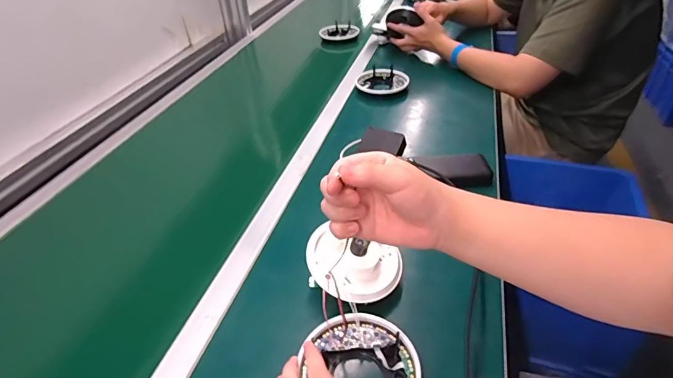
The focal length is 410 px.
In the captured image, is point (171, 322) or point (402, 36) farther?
point (171, 322)

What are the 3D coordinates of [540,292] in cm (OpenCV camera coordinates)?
(20.2, 10.2, 40.4)

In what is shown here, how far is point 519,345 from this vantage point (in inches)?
35.58

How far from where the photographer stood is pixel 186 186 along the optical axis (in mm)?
2153

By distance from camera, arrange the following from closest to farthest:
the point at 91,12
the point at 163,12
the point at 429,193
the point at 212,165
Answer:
the point at 429,193, the point at 91,12, the point at 163,12, the point at 212,165

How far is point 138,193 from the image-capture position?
201.5cm

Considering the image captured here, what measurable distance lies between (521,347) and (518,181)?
40.8cm

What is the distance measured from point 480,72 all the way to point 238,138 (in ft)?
4.592

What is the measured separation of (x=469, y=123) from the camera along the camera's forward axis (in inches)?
34.76

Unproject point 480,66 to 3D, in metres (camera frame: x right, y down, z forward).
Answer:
(0.361, -0.307, 1.021)

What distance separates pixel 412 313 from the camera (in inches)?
20.32

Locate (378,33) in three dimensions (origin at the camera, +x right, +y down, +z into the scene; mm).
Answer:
(131, -482, 1263)

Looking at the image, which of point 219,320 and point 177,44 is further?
point 177,44

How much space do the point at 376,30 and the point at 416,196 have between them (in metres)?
1.022

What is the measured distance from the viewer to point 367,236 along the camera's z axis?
16.07 inches

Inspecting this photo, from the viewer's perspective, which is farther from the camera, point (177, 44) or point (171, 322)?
point (171, 322)

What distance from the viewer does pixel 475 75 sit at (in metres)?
1.039

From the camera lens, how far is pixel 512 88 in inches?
39.17

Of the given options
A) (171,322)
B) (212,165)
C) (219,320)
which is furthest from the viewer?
(212,165)

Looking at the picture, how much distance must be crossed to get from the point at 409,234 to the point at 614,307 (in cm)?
20.2

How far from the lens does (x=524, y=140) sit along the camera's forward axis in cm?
114.2

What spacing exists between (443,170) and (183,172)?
68.00 inches

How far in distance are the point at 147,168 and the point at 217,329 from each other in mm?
1708
